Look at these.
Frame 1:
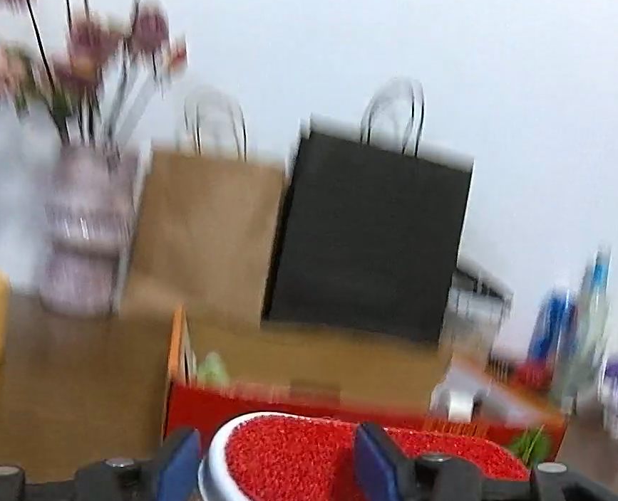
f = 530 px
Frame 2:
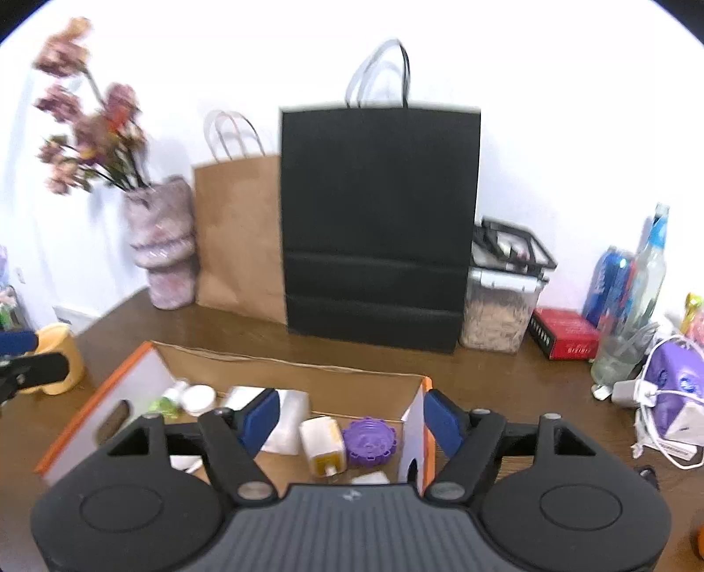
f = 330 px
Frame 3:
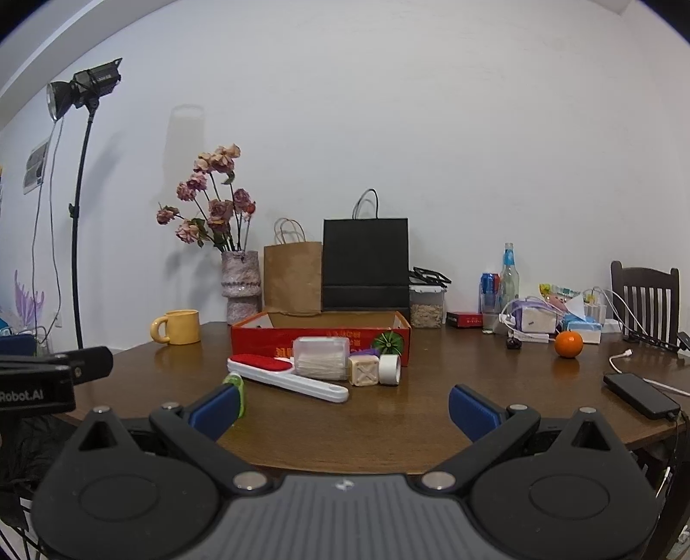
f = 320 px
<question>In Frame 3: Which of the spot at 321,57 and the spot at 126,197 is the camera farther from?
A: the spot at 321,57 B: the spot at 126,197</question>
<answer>B</answer>
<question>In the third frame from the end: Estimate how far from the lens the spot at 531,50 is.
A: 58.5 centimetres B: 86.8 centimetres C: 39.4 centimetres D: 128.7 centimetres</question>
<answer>B</answer>
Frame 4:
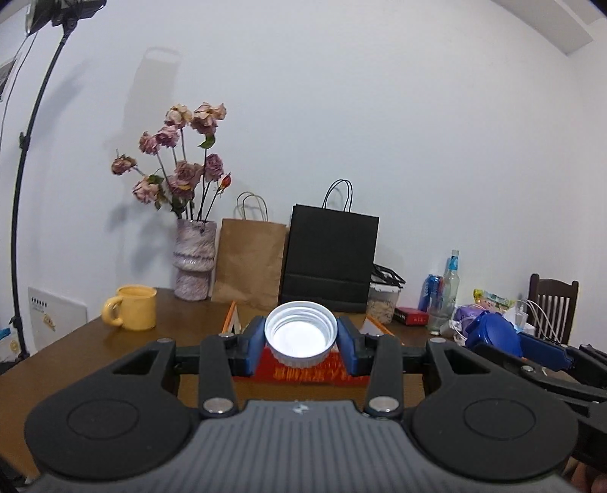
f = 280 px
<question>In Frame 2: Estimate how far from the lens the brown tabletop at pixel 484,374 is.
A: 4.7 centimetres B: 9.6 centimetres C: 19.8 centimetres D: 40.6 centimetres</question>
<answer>D</answer>
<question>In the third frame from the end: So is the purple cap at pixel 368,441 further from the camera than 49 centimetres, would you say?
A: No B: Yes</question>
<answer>A</answer>
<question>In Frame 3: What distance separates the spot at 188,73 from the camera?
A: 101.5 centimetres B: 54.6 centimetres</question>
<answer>A</answer>
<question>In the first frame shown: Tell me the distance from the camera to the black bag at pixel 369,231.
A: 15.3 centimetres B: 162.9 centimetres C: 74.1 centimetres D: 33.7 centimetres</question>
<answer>C</answer>
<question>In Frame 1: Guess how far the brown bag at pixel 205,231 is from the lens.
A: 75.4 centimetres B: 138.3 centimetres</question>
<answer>A</answer>
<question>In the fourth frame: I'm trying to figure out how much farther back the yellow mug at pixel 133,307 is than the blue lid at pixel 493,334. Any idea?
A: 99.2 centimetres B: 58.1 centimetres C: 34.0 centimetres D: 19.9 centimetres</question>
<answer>C</answer>
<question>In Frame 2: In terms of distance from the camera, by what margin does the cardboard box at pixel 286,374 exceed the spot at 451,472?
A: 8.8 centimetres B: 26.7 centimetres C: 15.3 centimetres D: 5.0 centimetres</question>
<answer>B</answer>
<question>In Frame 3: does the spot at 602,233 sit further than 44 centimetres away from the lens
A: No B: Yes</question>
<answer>B</answer>
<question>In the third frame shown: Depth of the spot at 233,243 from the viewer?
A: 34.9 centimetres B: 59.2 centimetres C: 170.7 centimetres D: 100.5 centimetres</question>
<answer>D</answer>
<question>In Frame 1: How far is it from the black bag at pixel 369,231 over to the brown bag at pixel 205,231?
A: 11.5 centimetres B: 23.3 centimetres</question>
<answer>B</answer>
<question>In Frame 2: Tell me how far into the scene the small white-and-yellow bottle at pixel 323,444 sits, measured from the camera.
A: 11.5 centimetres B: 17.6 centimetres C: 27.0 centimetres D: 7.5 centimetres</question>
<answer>C</answer>
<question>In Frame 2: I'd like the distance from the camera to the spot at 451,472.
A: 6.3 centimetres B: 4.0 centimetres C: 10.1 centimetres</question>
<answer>A</answer>
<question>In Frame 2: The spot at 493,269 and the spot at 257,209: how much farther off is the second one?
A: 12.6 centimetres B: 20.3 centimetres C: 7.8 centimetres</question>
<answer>C</answer>
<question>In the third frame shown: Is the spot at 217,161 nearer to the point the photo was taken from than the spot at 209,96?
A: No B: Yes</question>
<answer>B</answer>
